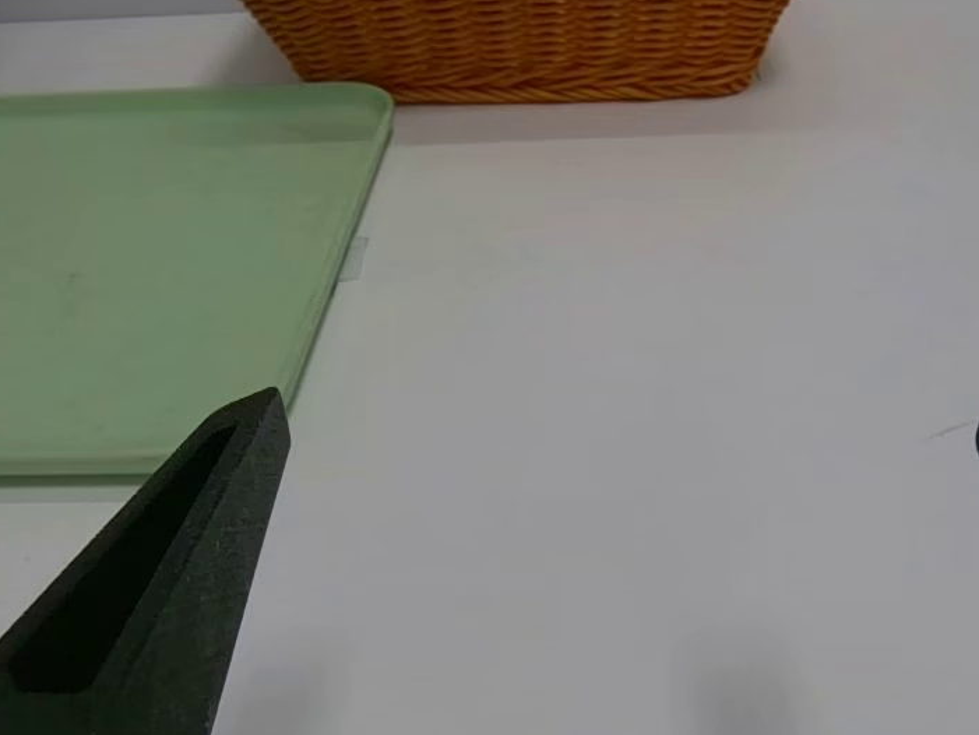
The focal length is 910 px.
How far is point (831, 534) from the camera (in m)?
0.239
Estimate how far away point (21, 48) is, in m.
0.554
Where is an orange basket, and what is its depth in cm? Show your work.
Pixel: (461, 25)
Edges: (261, 25), (773, 25)
Size in pixels = 773 - 261 = 512 px
Physical size ≈ 23.7 cm
Depth = focal length × physical size / size in pixels = 910 × 23.7 / 512 = 42.1 cm
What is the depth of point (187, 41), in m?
0.542
